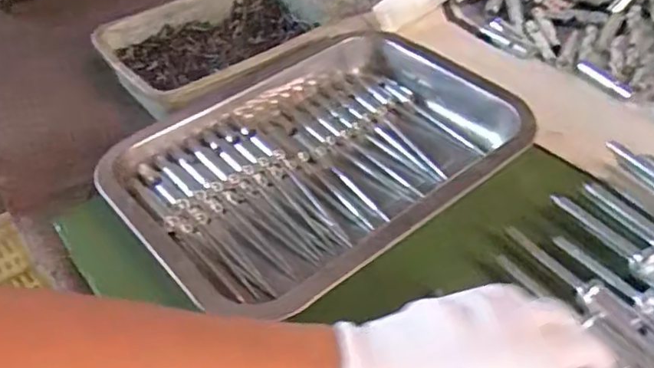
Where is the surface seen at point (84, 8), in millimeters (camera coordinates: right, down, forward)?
(-233, -167, 595)

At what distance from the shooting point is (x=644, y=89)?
47.8 cm

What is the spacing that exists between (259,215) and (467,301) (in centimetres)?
17.0

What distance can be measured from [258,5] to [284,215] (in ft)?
0.795

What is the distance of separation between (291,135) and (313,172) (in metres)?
0.032

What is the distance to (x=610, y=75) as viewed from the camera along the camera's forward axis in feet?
1.608

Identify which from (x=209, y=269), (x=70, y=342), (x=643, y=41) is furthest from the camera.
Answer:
(x=643, y=41)

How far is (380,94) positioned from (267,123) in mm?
90

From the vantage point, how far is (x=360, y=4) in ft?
1.872

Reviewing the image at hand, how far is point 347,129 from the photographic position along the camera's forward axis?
45.3 centimetres

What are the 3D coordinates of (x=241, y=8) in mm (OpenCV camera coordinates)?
(-77, -157, 564)

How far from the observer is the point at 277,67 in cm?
47.2

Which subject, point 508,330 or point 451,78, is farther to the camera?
point 451,78

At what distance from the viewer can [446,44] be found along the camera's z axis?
546 mm

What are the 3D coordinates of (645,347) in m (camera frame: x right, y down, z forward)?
(0.165, 0.085, 0.310)

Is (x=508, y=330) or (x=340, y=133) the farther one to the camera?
(x=340, y=133)

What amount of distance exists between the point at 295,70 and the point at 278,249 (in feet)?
0.544

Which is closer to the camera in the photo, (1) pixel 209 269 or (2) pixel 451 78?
(1) pixel 209 269

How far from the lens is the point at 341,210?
404 mm

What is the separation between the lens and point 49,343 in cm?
24.4

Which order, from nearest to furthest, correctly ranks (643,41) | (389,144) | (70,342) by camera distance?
(70,342) → (389,144) → (643,41)

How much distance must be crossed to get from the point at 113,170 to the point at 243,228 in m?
0.094

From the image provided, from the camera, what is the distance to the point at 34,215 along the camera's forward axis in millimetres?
411
